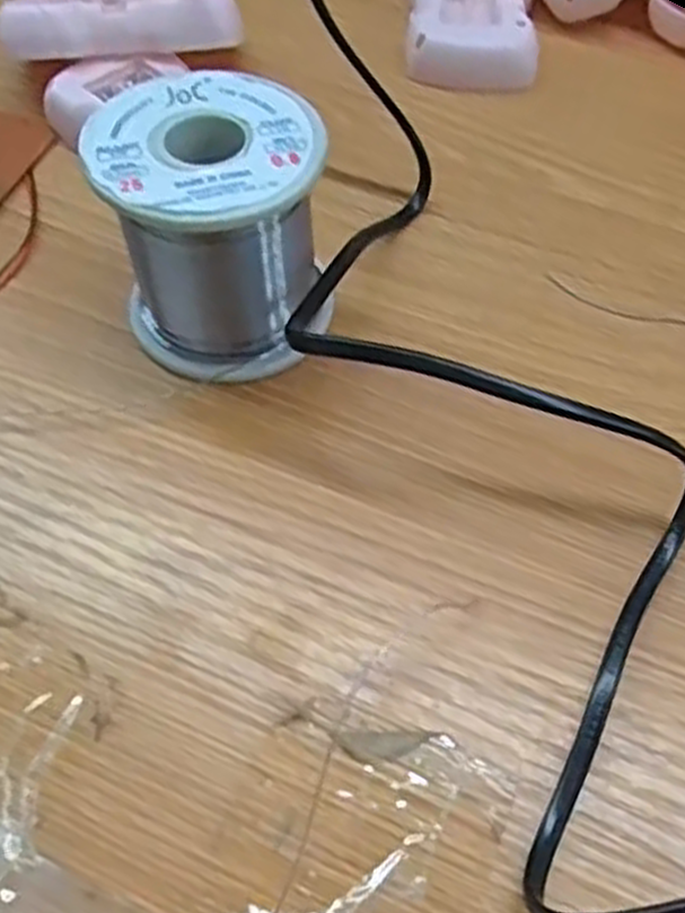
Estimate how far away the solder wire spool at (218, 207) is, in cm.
26.2
